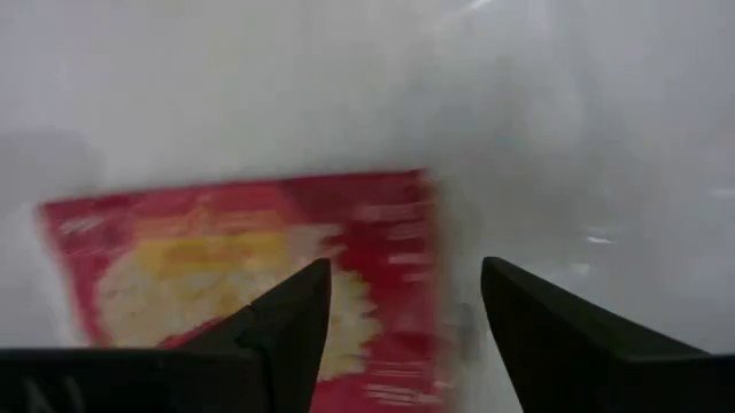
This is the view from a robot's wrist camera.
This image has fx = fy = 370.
Along the approach vector, what's the offset from the TCP to the popcorn bag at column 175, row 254?
=> 31 mm.
Estimate the left/right move needed to align the gripper with the popcorn bag.
=> 85 mm left.
